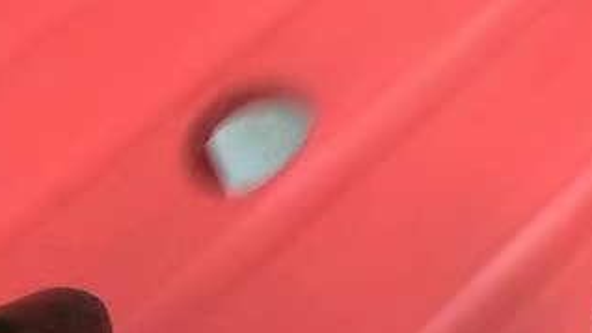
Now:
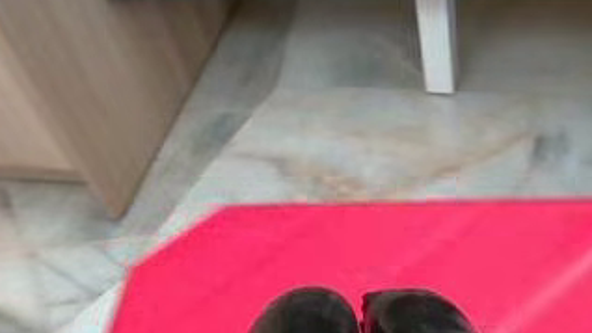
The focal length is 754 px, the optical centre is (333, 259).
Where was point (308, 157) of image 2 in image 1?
out of view
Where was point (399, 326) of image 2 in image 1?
on the gripper
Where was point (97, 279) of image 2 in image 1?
out of view
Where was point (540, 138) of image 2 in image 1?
out of view
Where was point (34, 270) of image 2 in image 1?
out of view
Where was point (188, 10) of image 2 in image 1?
out of view
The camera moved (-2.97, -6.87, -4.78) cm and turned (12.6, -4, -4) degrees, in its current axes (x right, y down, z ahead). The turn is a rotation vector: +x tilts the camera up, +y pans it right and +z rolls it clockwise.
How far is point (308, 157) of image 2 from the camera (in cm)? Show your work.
Same point in image 1: out of view, so can't triangulate
Depth ≈ 95.2 cm
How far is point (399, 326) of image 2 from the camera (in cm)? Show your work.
Same point in image 1: it moves with the camera, so can't triangulate
Depth ≈ 8.0 cm
